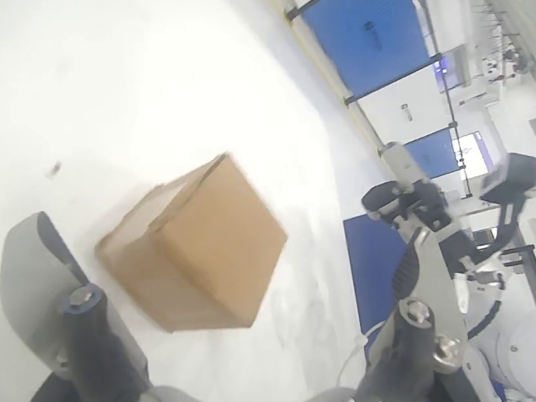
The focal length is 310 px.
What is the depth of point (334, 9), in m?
2.95
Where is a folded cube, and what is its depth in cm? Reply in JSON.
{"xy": [198, 248], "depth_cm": 16.0}
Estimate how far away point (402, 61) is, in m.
3.42
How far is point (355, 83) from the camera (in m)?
3.75
